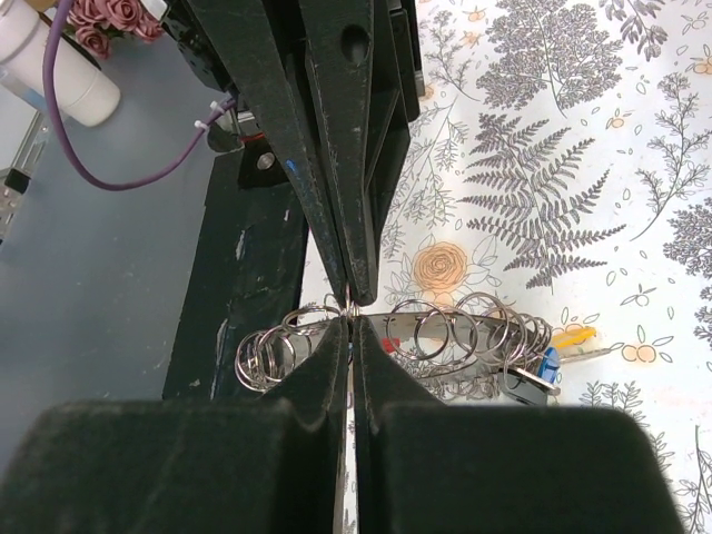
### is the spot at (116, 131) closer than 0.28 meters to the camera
No.

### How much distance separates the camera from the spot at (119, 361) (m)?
I'd estimate 0.412 meters.

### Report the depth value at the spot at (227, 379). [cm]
Maybe 35.1 centimeters.

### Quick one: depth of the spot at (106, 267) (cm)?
Depth: 48.1 centimeters.

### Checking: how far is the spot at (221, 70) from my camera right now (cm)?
Roughly 37.6 centimeters.

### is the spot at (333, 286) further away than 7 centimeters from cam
Yes.

